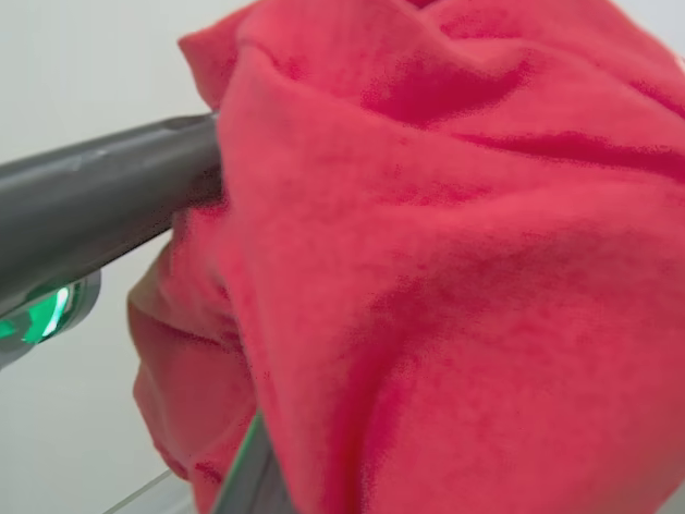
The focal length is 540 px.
If you stretched a string from point <127, 197> straight to point <83, 83>, how long would it be? Use a full sentence.
Answer: Measured in 3D, the distance from point <127, 197> to point <83, 83> is 70.2 cm.
I'd like the distance from the camera to point <83, 83>. Use a full sentence.
Answer: Judging by eye, point <83, 83> is 68.9 cm from the camera.
How far away does point <120, 107> sit from the point where this was shot? Use a full sentence.
Answer: Relative to the camera, point <120, 107> sits at a depth of 73.2 cm.
Which one is closer up, point <143, 28> or point <127, 197>? Use a full sentence.
Answer: Looking at point <143, 28> and point <127, 197>, what sits nearer the lens is point <127, 197>.
